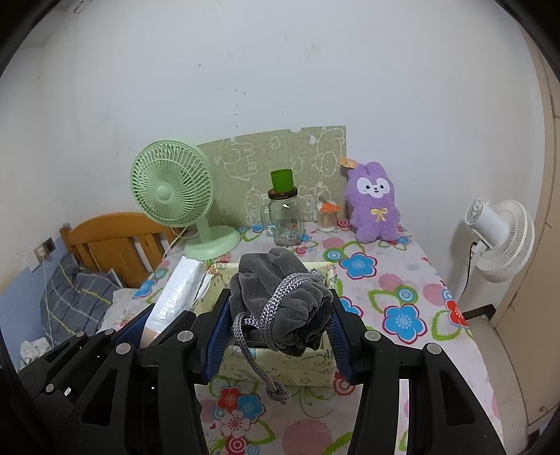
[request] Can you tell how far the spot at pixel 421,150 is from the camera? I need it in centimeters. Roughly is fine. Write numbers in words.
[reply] fifty-one centimetres
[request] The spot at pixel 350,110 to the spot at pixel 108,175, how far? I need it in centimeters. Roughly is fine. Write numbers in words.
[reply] eighty-nine centimetres
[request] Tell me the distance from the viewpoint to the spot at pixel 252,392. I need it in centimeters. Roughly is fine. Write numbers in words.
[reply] twenty-four centimetres
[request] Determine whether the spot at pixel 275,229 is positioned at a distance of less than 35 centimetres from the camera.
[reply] no
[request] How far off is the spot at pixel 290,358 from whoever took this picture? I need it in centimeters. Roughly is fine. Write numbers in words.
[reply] nineteen centimetres
